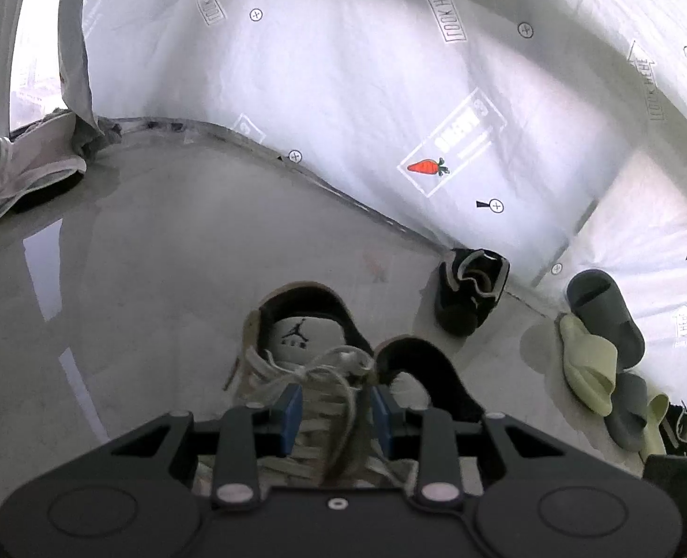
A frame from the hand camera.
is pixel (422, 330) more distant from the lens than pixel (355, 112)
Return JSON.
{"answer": false}
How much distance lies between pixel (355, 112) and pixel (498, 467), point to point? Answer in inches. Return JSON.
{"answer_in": 24.5}
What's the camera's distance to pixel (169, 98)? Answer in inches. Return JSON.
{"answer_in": 23.8}
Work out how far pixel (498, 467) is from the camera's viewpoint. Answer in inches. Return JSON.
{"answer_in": 2.5}
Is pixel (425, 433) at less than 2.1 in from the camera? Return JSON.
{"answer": false}
